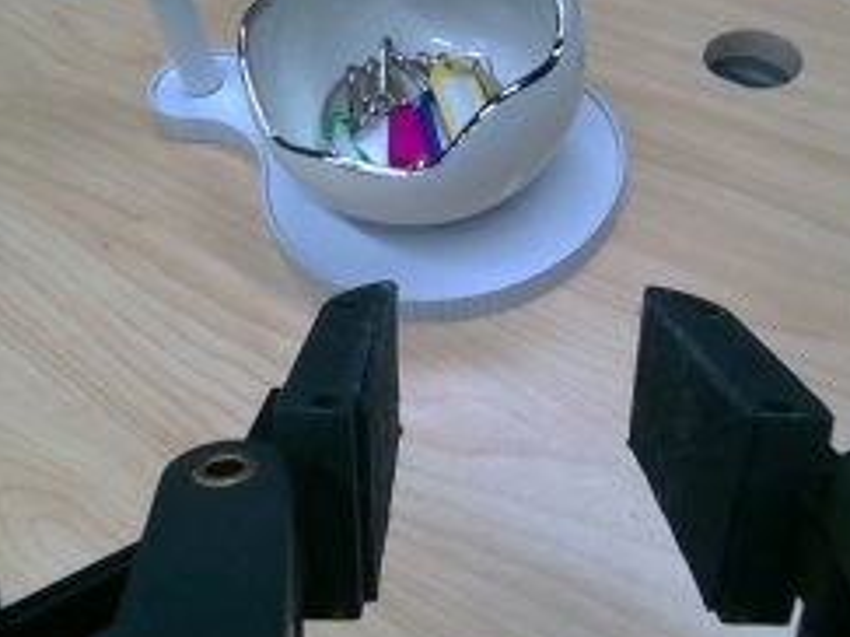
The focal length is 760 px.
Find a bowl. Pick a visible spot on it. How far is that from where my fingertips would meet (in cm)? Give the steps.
Where the fingertips would meet: pixel (517, 366), depth ≈ 11.2 cm
Bowl: pixel (414, 15), depth ≈ 35.4 cm
Ahead = object depth − fingertip depth = 35.4 − 11.2 = 24.2 cm
Right of the fingertips ≈ -2.9 cm
Down from the fingertips ≈ -14.9 cm
Total distance = √(ahead² + right² + down²) = √(24.2² + (-2.9)² + (-14.9)²) = 28.6 cm
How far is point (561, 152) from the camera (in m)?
0.35
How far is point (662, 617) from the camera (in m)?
0.24
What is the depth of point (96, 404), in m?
0.31
